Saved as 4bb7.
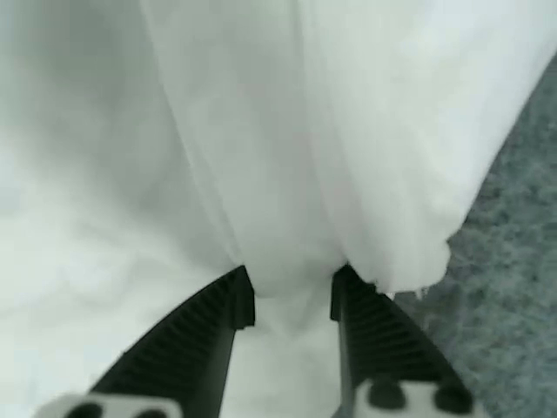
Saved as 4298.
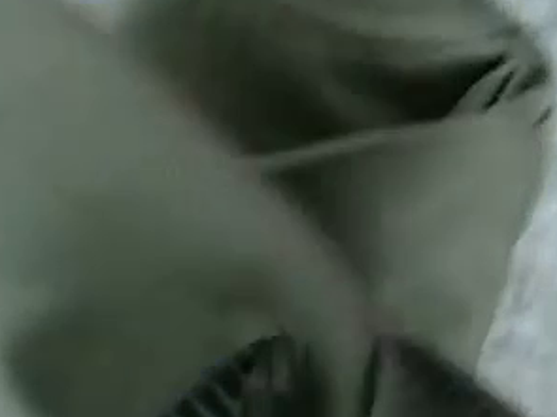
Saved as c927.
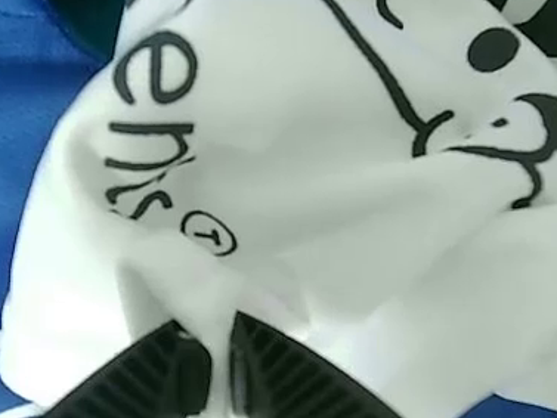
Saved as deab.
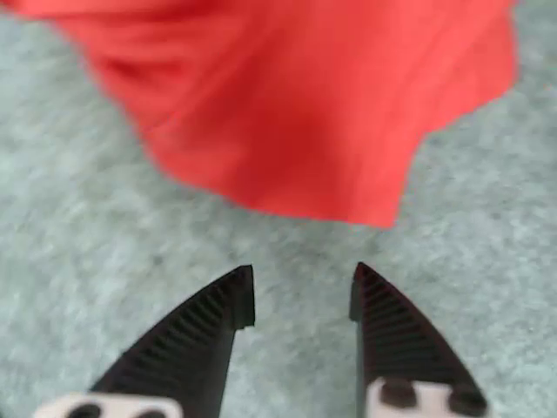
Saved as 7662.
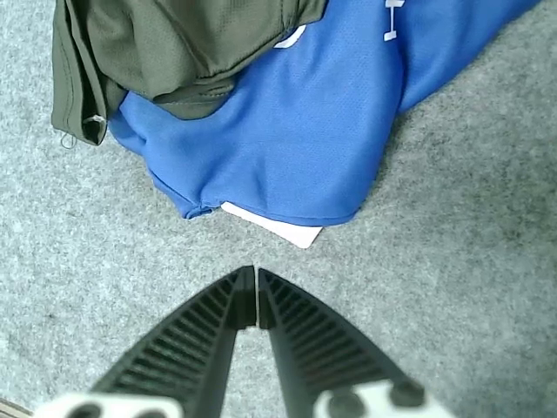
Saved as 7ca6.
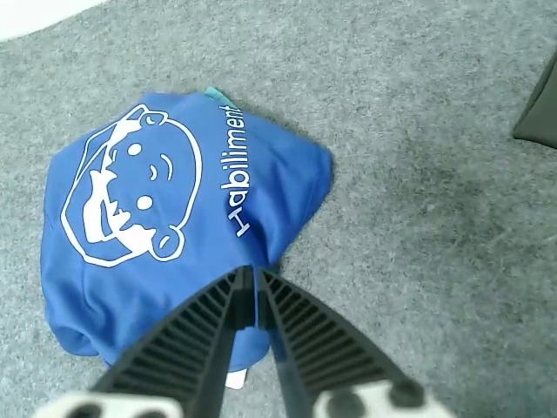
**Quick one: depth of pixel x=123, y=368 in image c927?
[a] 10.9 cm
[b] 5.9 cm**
a

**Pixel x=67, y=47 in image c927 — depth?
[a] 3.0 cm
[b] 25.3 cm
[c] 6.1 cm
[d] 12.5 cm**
d

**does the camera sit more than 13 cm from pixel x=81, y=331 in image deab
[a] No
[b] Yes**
b

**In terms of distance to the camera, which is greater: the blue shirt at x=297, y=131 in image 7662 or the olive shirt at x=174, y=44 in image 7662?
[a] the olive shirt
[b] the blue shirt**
b

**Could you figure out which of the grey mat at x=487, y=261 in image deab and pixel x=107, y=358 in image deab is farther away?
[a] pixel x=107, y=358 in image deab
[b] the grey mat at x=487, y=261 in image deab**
a

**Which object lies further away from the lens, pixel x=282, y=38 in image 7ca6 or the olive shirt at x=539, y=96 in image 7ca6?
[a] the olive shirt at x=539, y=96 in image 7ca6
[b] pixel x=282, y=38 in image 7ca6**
b

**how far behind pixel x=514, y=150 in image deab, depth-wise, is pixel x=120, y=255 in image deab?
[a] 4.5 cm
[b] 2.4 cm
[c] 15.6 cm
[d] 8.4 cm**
b

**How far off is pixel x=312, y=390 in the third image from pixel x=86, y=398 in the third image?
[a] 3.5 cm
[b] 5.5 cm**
a

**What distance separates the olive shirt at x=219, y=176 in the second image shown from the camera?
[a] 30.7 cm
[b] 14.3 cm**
b

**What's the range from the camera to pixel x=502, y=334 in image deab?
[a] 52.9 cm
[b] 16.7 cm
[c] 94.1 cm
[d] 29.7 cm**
b

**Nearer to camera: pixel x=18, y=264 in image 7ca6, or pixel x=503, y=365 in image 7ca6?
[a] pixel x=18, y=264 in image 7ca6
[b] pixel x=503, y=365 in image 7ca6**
b

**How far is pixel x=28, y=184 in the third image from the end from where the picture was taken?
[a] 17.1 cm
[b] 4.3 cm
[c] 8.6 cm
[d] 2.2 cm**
a

